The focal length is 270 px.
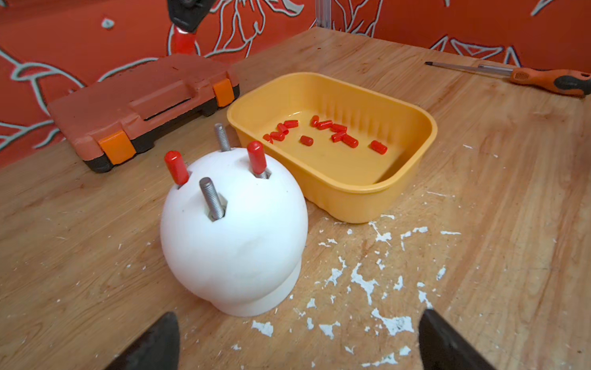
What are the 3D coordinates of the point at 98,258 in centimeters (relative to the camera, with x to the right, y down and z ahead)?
(-21.1, 7.3, 29.0)

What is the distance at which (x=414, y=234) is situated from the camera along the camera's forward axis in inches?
10.93

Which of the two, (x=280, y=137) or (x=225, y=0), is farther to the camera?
(x=225, y=0)

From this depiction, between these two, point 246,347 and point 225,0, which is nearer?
point 246,347

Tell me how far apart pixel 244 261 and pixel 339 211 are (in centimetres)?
12.6

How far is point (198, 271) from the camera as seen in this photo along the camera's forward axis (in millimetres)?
180

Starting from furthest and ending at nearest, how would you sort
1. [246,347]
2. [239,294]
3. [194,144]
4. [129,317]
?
[194,144] → [129,317] → [246,347] → [239,294]

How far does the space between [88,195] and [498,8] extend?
2.704 ft

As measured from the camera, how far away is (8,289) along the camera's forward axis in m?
0.27

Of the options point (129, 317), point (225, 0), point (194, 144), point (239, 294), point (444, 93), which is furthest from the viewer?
point (225, 0)

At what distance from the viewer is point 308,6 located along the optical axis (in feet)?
2.57

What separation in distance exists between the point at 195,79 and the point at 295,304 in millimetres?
375

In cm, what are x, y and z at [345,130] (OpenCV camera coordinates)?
(7.5, -7.7, 39.9)

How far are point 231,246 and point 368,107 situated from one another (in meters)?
0.27

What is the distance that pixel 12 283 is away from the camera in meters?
0.28

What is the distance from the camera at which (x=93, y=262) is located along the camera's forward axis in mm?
287

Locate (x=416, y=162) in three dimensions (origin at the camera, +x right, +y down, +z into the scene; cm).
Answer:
(11.9, -2.1, 26.2)

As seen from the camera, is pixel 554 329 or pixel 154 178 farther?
pixel 154 178

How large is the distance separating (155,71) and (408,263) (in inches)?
19.96

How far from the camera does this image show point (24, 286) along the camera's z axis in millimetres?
274

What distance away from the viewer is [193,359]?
0.22 meters

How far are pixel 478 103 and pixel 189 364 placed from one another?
0.51 meters

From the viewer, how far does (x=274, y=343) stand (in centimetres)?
22.1
